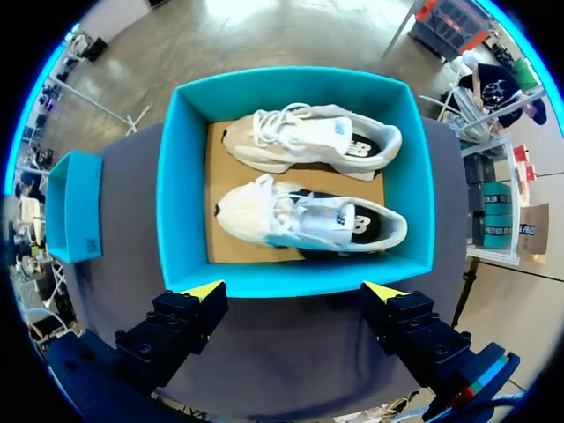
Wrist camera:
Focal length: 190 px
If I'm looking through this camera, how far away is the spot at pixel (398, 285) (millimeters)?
350 mm

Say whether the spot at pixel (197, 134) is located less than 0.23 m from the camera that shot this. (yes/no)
no

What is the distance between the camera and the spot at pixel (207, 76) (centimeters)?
107.6 cm

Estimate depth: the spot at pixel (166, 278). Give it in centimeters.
19.2 cm

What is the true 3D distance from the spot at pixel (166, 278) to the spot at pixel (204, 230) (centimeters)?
14.3 cm

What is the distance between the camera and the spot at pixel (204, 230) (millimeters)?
324 mm

